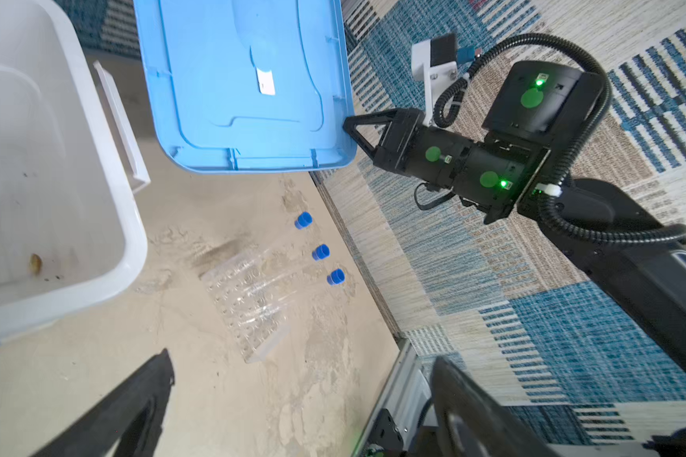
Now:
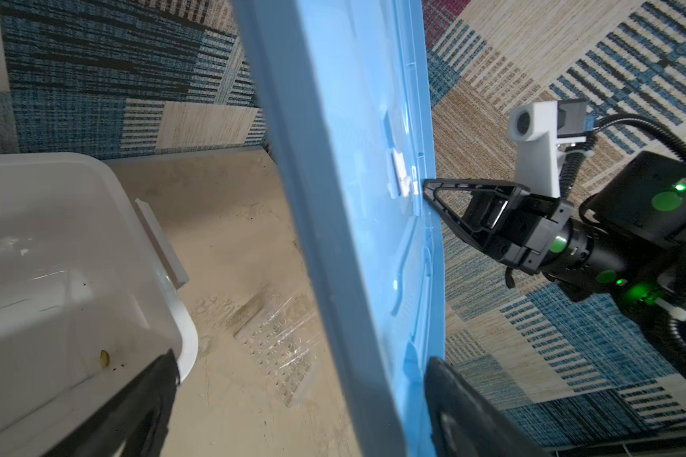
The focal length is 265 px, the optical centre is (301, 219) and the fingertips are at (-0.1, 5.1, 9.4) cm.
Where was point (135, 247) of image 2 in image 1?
[85, 120]
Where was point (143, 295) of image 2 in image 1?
[89, 194]
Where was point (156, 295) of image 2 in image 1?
[102, 186]
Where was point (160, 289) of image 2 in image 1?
[108, 179]
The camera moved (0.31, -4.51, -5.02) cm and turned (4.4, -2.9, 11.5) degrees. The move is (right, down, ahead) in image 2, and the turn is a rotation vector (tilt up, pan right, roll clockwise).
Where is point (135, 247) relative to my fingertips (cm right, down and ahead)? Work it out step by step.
In image 1: (85, 120)
Lens distortion: small, but non-square pixels can throw off triangulation
Depth by eye ≈ 24.6 cm
Right of the camera = (x − centre x) × depth ÷ focal length = (135 − 301) × 24.6 ÷ 265 = -15.4 cm
Down from the camera = (y − centre y) × depth ÷ focal length = (247 − 219) × 24.6 ÷ 265 = 2.6 cm
From the fingertips = (right, down, depth) − fingertips = (-15.4, 2.6, 24.6) − (-0.1, 5.1, 9.4) = (-15.3, -2.5, 15.2) cm
Between the fingers? no
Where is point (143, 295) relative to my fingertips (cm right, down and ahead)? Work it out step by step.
In image 1: (89, 194)
Lens distortion: small, but non-square pixels can throw off triangulation
Depth by eye ≈ 25.3 cm
Right of the camera ≈ -15.0 cm
Down from the camera ≈ 6.8 cm
From the fingertips = (right, down, depth) − fingertips = (-15.0, 6.8, 25.3) − (-0.1, 5.1, 9.4) = (-14.9, 1.7, 15.9) cm
Between the fingers? no
